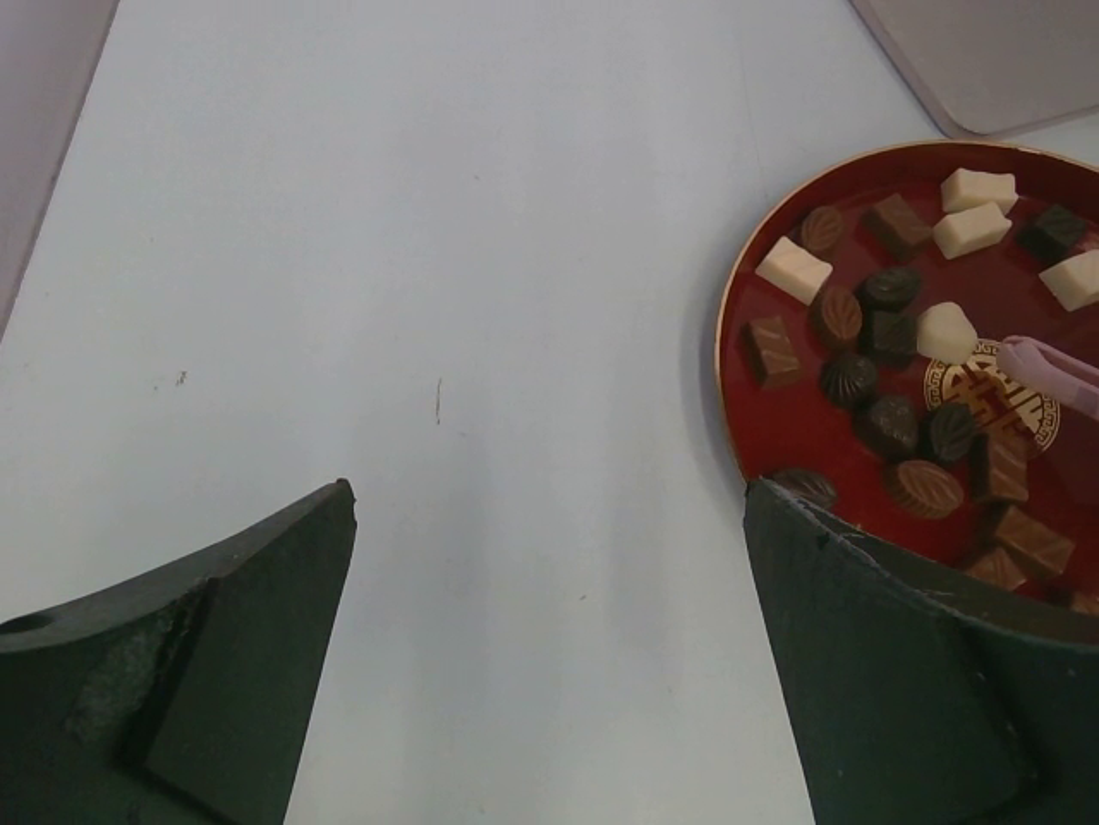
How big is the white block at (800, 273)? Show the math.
True size ≈ 3.3 cm
Opposite edges: (768, 253), (820, 286)
Size in the image = √((820 − 768)² + (286 − 253)²) = 62 px
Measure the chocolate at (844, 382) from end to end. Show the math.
True size ≈ 2.8 cm
Opposite edges: (826, 395), (873, 363)
Size in the image = √((873 − 826)² + (395 − 363)²) = 57 px
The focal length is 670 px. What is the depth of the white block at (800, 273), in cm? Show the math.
Distance = focal length × true size ÷ size in the image = 670 × 3.3 ÷ 62 = 35.7 cm
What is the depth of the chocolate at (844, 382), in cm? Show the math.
Distance = focal length × true size ÷ size in the image = 670 × 2.8 ÷ 57 = 32.9 cm
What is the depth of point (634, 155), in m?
0.410
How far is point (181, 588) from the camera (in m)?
0.089
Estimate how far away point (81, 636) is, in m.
0.069
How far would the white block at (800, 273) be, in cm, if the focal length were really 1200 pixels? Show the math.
Distance = focal length × true size ÷ size in the image = 1200 × 3.3 ÷ 62 = 63.9 cm
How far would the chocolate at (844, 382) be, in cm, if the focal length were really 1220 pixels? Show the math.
Distance = focal length × true size ÷ size in the image = 1220 × 2.8 ÷ 57 = 59.9 cm
